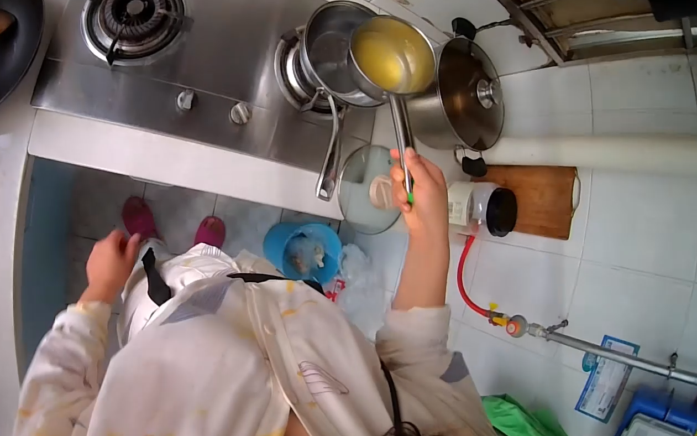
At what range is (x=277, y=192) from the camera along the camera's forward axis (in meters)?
0.652

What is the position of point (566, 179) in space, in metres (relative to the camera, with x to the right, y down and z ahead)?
(0.562, -0.089, 0.730)

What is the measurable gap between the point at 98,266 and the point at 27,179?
0.805ft

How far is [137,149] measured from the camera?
0.496m

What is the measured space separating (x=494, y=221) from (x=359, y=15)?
0.537 m

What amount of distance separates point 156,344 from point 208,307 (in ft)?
0.267

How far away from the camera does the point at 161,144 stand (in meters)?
0.518

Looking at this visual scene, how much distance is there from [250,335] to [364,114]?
579 mm

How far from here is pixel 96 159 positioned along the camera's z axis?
45.8 cm

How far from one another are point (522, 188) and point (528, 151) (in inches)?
4.20

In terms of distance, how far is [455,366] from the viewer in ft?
1.266

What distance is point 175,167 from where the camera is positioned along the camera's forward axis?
0.539 meters

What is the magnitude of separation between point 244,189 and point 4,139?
0.484 m

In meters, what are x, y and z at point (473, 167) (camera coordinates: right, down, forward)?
(0.296, -0.112, 0.748)

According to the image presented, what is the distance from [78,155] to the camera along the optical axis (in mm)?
438

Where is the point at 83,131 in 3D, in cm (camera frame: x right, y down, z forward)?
(-44.7, -15.1, 43.7)

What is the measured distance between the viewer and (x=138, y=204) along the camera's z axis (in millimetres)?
1111

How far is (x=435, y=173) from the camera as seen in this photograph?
0.441 metres
